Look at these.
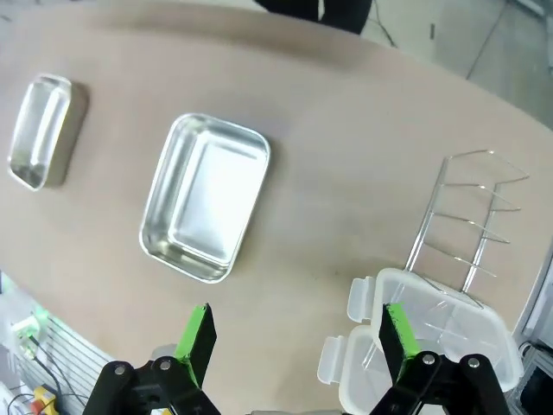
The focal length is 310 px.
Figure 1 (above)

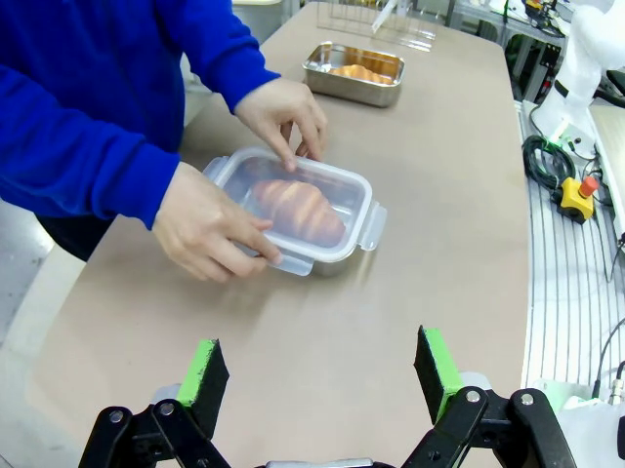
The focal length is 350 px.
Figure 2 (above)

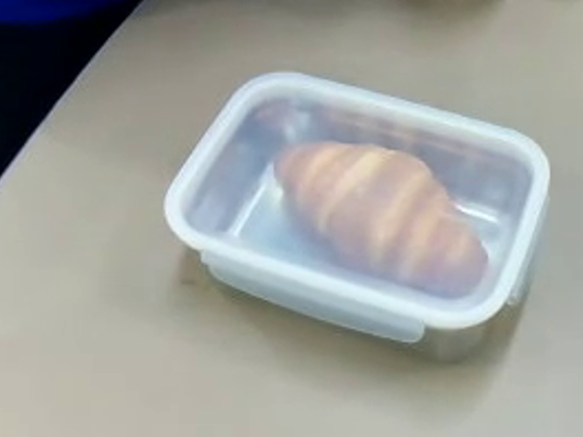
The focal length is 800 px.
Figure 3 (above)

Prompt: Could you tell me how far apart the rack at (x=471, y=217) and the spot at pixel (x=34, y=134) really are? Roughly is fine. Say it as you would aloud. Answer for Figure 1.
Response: Seventy-three centimetres.

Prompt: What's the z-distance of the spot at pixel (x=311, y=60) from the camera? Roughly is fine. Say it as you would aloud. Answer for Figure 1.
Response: Thirty-seven centimetres.

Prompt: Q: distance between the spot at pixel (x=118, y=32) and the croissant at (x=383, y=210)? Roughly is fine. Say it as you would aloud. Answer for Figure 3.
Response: Thirty centimetres.

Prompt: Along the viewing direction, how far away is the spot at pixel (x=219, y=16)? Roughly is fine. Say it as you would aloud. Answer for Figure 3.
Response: Sixty-two centimetres.

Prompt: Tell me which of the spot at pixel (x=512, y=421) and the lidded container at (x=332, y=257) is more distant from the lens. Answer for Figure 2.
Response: The lidded container at (x=332, y=257).

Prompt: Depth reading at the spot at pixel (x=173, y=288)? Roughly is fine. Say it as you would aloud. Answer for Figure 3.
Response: Forty-seven centimetres.

